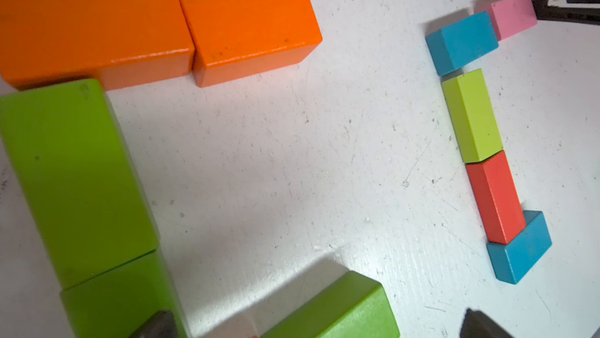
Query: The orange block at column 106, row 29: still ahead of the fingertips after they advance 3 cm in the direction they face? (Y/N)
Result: Y
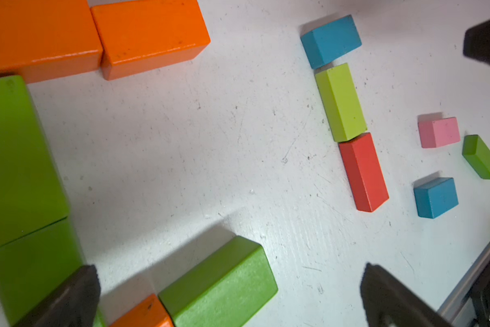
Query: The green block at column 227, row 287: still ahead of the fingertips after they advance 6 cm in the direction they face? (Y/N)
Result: N
